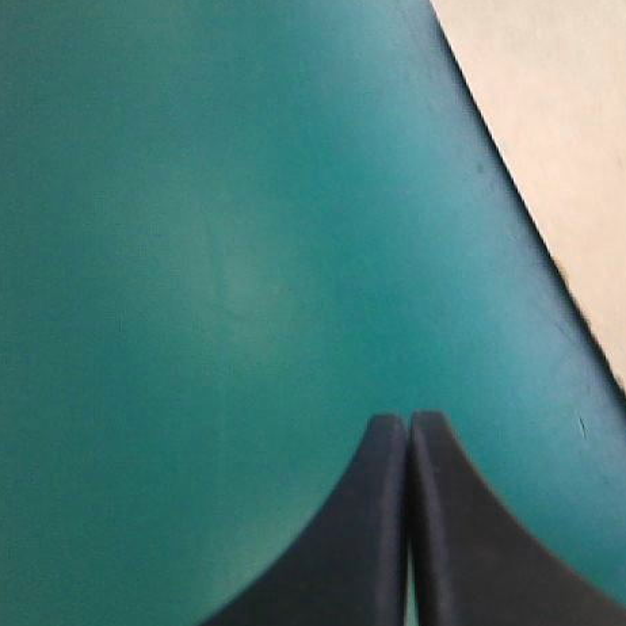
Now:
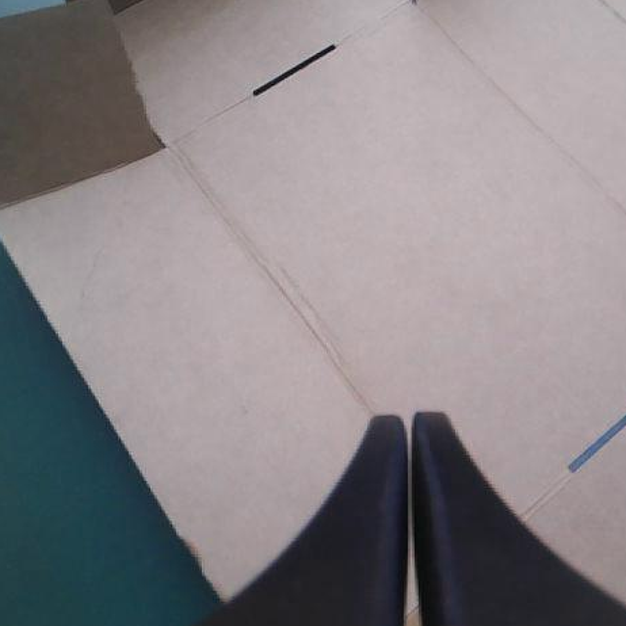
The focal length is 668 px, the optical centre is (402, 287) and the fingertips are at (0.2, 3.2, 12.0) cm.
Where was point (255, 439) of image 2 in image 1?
out of view
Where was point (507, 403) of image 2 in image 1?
out of view
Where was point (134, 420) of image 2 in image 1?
[518, 150]
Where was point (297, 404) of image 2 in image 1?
out of view
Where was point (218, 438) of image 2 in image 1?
[591, 182]
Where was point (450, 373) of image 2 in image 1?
out of view
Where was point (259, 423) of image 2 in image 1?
out of view
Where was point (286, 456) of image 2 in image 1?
out of view
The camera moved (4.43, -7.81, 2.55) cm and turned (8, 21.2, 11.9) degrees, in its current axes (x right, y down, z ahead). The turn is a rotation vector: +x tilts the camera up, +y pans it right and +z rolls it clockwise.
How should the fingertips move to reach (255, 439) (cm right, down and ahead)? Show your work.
Same point in image 1: out of view, so can't triangulate
Depth by eye ≈ 30.9 cm
Right of the camera = (x − centre x) × depth / focal length = (255 − 402) × 30.9 / 668 = -6.8 cm
Down from the camera = (y − centre y) × depth / focal length = (439 − 287) × 30.9 / 668 = 7.0 cm
Offset = (right, down, depth) − fingertips = (-6.8, 7.0, 30.9) − (0.2, 3.2, 12.0) = (-7.0, 3.8, 18.9) cm
Between the fingers? no
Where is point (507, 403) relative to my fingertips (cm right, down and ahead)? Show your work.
Same point in image 1: out of view, so can't triangulate
Depth by eye ≈ 32.1 cm
Right of the camera = (x − centre x) × depth / focal length = (507 − 402) × 32.1 / 668 = 5.0 cm
Down from the camera = (y − centre y) × depth / focal length = (403 − 287) × 32.1 / 668 = 5.6 cm
Offset = (right, down, depth) − fingertips = (5.0, 5.6, 32.1) − (0.2, 3.2, 12.0) = (4.8, 2.4, 20.1) cm
Between the fingers? no
